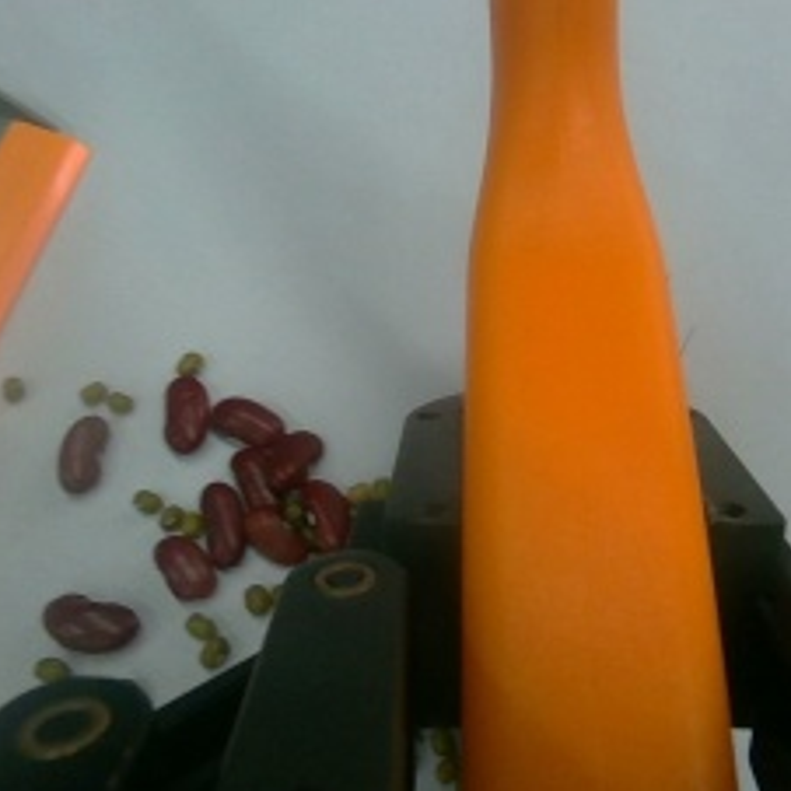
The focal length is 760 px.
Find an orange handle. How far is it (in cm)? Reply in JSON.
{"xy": [593, 680], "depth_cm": 6.6}
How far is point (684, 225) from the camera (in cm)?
16.9
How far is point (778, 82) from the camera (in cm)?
18.8
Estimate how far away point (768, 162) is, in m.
0.18
